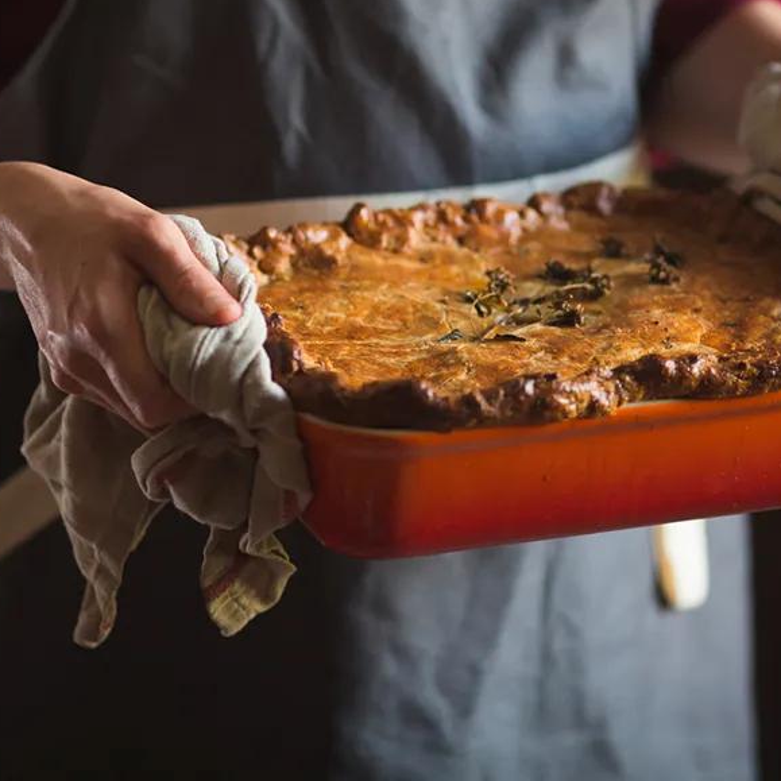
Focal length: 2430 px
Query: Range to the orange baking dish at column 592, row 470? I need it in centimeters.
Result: About 109.4 centimeters.
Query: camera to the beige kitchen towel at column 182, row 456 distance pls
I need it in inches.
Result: About 43.3 inches.
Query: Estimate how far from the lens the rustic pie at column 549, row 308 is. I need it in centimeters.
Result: About 118.2 centimeters.
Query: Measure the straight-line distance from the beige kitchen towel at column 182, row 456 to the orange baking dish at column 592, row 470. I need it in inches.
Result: About 7.3 inches.
